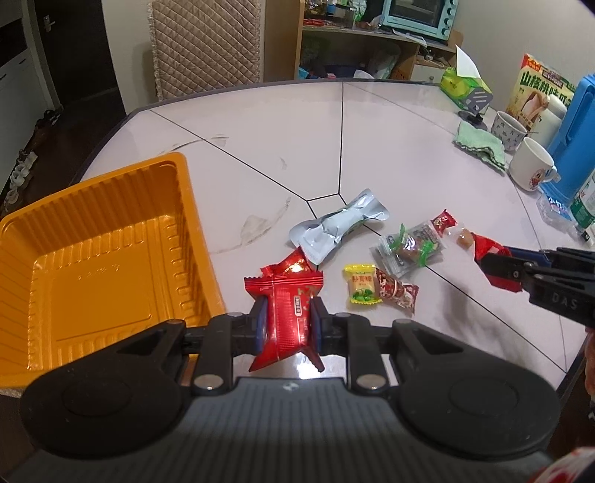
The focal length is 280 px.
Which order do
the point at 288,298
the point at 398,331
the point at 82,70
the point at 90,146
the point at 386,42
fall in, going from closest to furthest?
the point at 398,331 < the point at 288,298 < the point at 386,42 < the point at 90,146 < the point at 82,70

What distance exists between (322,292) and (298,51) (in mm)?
938

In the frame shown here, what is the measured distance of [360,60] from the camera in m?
1.292

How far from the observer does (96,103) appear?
1987mm

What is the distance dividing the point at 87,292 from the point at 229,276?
16.6 cm

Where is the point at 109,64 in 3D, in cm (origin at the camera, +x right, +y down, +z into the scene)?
(-175.9, -165.8, 188.4)

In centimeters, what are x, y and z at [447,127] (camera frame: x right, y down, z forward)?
(34.7, -23.5, 50.5)

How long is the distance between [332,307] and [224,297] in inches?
4.07

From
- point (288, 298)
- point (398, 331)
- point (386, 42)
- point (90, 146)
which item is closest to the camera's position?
point (398, 331)

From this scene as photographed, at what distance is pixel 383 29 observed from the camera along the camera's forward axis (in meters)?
0.918

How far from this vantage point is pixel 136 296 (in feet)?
0.801

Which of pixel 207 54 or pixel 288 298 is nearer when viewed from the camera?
pixel 288 298

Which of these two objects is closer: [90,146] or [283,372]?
[283,372]

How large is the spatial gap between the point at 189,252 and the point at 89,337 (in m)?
0.145

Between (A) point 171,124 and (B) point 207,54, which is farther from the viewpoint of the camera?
(B) point 207,54

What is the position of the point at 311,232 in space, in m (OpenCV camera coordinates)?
(0.022, -0.003, 0.284)

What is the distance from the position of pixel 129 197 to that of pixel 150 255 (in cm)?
7.0

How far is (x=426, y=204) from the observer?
0.351 metres

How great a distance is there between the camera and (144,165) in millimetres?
262

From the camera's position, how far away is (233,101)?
0.482 metres

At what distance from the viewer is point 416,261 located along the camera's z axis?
0.262 meters

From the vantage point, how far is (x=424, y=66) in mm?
1055

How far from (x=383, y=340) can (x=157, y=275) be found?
238 mm
